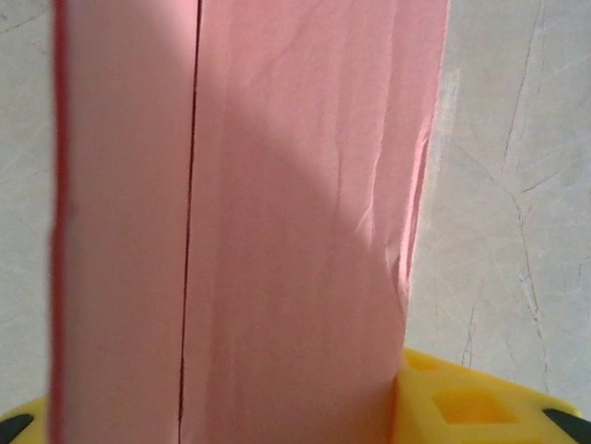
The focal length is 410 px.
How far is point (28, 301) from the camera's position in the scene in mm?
158

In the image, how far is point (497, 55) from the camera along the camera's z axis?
0.595ft

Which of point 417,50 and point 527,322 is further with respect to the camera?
point 527,322

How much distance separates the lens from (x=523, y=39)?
0.183 meters

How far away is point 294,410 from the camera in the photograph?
65mm

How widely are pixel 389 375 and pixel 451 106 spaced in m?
0.144

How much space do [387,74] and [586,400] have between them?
0.211 m

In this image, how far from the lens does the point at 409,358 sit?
83 millimetres

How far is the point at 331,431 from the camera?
0.220ft

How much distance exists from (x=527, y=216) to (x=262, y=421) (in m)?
0.168

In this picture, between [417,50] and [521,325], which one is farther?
[521,325]

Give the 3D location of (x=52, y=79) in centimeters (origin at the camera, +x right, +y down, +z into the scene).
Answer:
(-9.4, -5.5, 15.4)

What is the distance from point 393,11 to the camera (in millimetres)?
60

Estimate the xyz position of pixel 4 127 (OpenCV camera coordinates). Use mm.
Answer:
(-112, -36, 153)

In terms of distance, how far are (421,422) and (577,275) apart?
6.83 inches

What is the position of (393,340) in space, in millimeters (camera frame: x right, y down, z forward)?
(16, 19, 68)

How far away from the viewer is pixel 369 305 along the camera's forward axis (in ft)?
0.216

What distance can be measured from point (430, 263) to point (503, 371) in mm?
62

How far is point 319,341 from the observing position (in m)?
0.065

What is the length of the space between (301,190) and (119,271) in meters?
0.027

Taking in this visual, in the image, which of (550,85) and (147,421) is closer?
(147,421)
